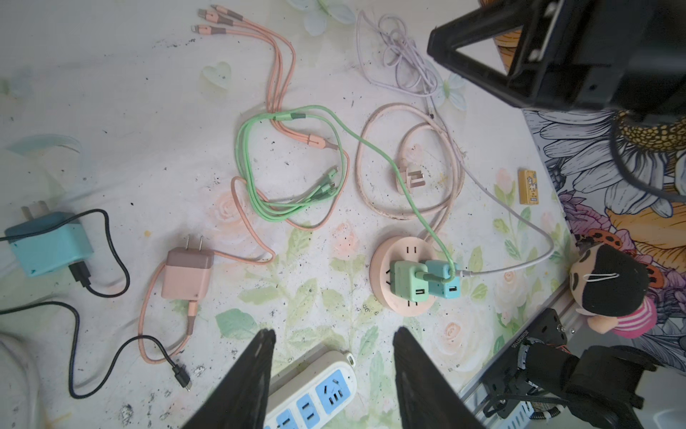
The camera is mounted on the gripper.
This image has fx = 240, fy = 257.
### Tap the white power strip at (315, 390) on its left side, camera view. Does the white power strip at (315, 390) end up farther or closer, relative to the pink charger at (186, 274)?
Farther

### Tap the pink charger at (186, 274) on its left side, camera view. Does the pink charger at (186, 274) end up farther or closer, relative to the white power strip at (315, 390)?
Closer

### With respect to the green plug at (408, 280), does a rightward slide of the gripper in the camera image move it toward it or away from it?
Toward it

### Quick one, camera's view: which side of the round pink socket at (408, 247) is closer to the gripper, right or left?
Left

